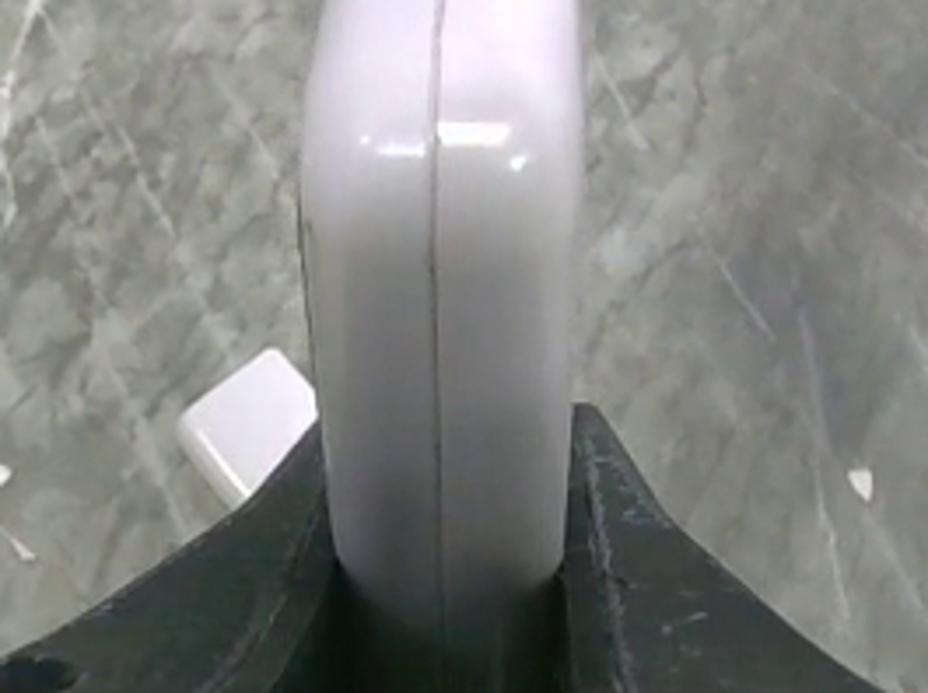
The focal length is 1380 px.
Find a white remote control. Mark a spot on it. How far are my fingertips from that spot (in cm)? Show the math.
Where the fingertips would meet: at (480, 434), depth ≈ 14.9 cm
White remote control: at (442, 166), depth ≈ 7.6 cm
Forward = object depth - fingertip depth = 7.6 - 14.9 = -7.3 cm
Right of the fingertips ≈ 0.1 cm
Down from the fingertips ≈ -2.3 cm
Total distance = √(forward² + right² + down²) = √((-7.3)² + 0.1² + (-2.3)²) = 7.7 cm
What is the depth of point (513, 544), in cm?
9.4
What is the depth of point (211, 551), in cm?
10.1
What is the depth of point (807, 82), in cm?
46.5
